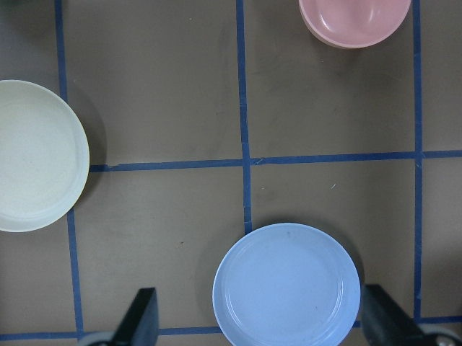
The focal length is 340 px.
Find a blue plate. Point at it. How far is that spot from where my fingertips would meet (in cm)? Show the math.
Where the fingertips would meet: pixel (257, 293), depth ≈ 16.0 cm
Blue plate: pixel (286, 285), depth ≈ 47.4 cm
Ahead = object depth - fingertip depth = 47.4 - 16.0 = 31.4 cm
Right of the fingertips ≈ 6.5 cm
Down from the fingertips ≈ 10.1 cm
Total distance = sqrt(ahead^2 + right^2 + down^2) = sqrt(31.4^2 + 6.5^2 + 10.1^2) = 33.6 cm
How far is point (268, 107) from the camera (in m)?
0.459
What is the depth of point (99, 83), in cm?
45.7
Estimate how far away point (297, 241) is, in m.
0.469
